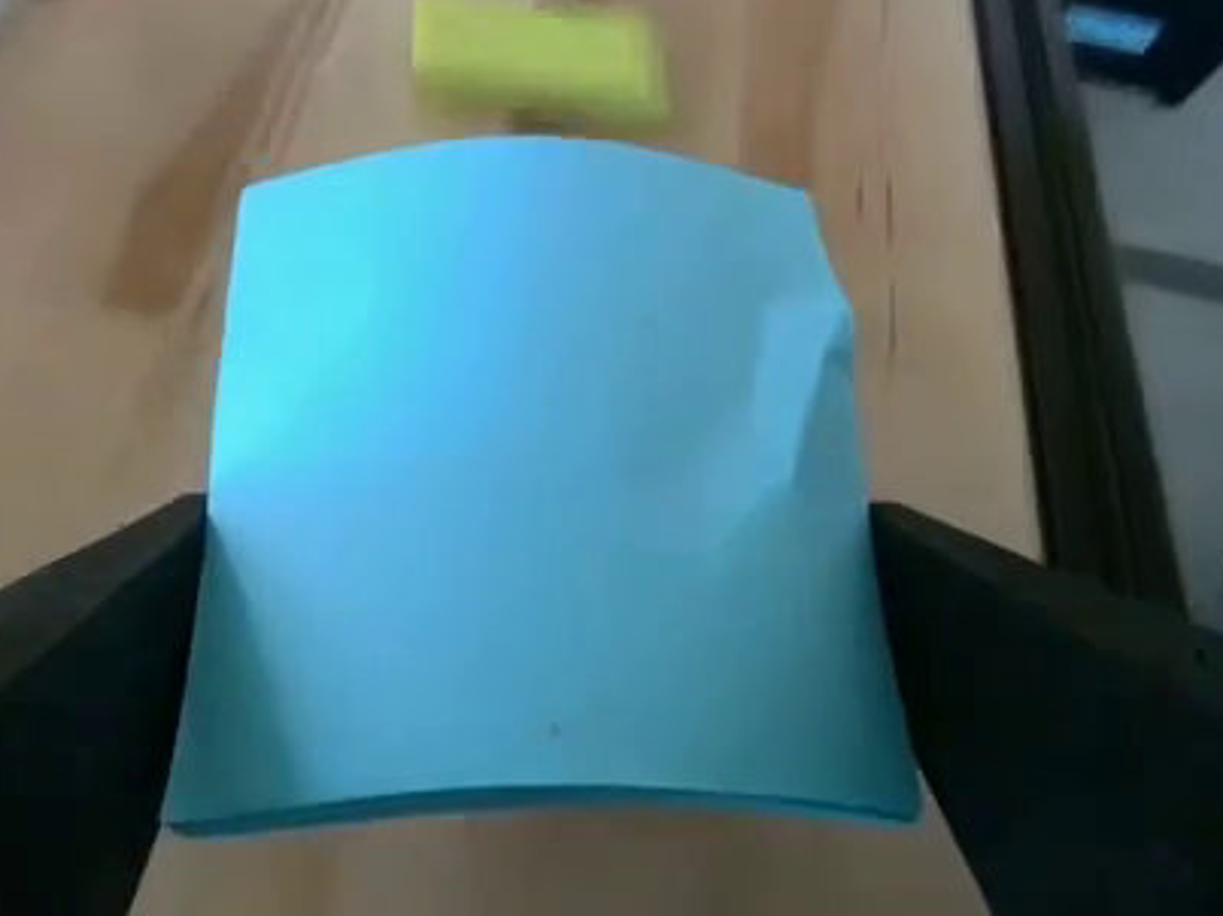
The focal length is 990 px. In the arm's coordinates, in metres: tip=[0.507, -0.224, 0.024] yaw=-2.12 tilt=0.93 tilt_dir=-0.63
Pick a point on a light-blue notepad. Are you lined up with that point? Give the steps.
Light-blue notepad: pixel (538, 492)
Going straight down, the gripper lands at: (562, 551)
Error right in the image ≈ -0.006 m
Error up in the image ≈ -0.005 m (measured in the arm's xy plane; from this camera angle, the point appears above the landing spot)
Image right, in the arm's axes = (cos(yaw), sin(yaw)) = (cos(-2.12), sin(-2.12)) = (-0.522, -0.853)
Image up, in the arm's axes = (-sin(yaw), cos(yaw)) = (0.853, -0.522)
Move = error right × image right + error up × image up = -0.006 × (-0.522, -0.853) + (-0.005) × (0.853, -0.522) = (-0.001, 0.008) m
Goal = tip + move = (0.507, -0.224) + (-0.001, 0.008) = (0.506, -0.216) m
Distance to move = √((-0.001)² + 0.008²) = 0.008 m
Lined up (within 0.02 m)? 0.008 < 0.02, so yes
